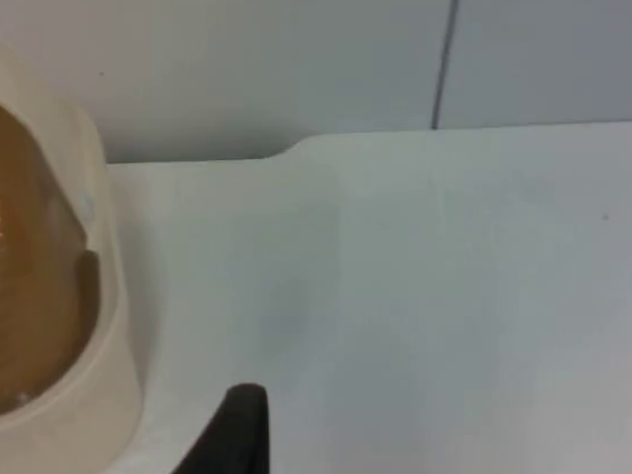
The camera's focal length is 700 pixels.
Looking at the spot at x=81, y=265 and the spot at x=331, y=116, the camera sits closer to the spot at x=81, y=265.
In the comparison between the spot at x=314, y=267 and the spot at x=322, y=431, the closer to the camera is the spot at x=322, y=431.
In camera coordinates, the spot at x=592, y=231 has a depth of 56.7 cm.
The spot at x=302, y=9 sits 54.3 cm from the camera.
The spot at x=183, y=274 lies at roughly 55.4 cm from the camera.
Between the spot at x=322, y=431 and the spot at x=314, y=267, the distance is 13.7 cm.
